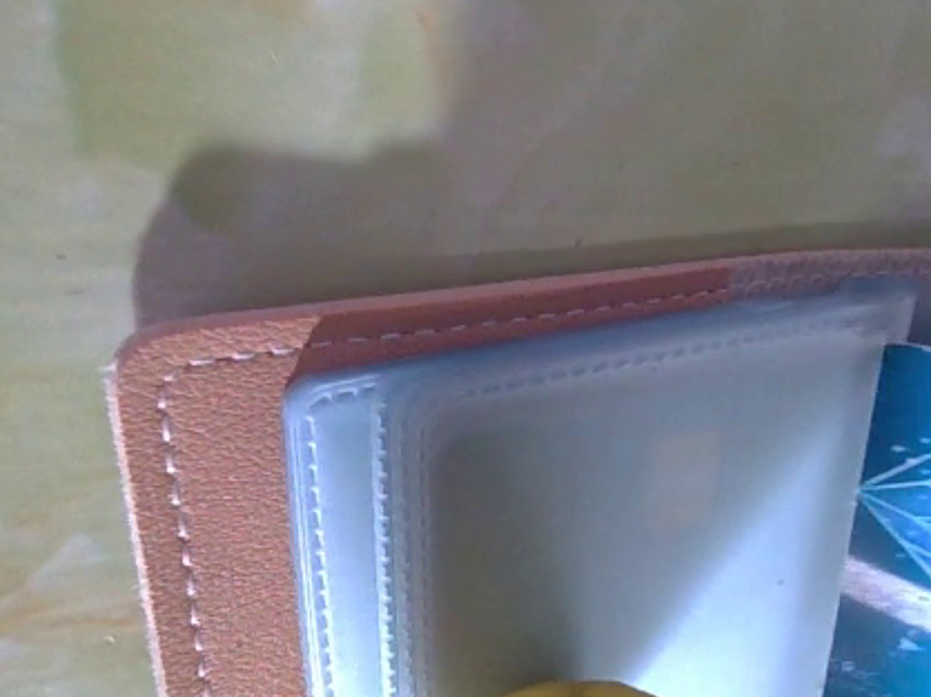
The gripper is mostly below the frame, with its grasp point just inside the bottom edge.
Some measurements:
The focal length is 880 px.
> What's the horizontal offset of the card holder at (x=221, y=515) from the tool tip in this view? Give it in metres. Format: JSON Count right as positive.
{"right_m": -0.029}
> For pointing straight at the card holder at (x=221, y=515), is the needed shift up or down in the camera frame? Format: JSON
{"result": "up"}
